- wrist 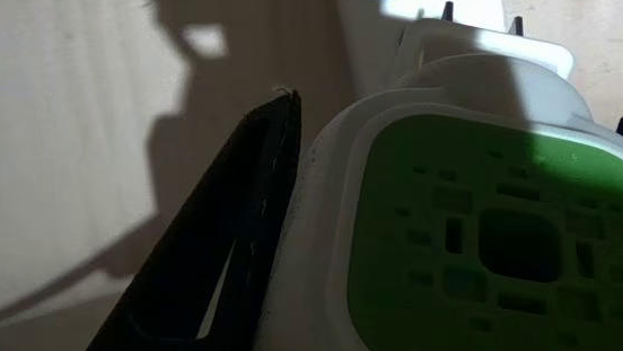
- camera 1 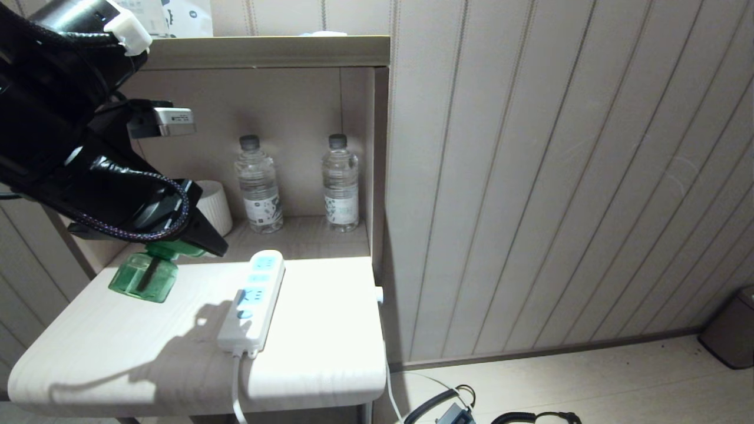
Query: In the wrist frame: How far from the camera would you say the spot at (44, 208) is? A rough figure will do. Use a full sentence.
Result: Along the camera's viewing axis, the spot at (44, 208) is 27 cm out.
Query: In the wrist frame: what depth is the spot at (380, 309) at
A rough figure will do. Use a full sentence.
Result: The z-distance from the camera to the spot at (380, 309) is 8 cm.
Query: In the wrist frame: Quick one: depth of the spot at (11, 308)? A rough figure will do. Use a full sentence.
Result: The spot at (11, 308) lies at roughly 28 cm from the camera.
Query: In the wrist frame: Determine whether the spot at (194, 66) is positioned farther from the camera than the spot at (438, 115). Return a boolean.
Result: true
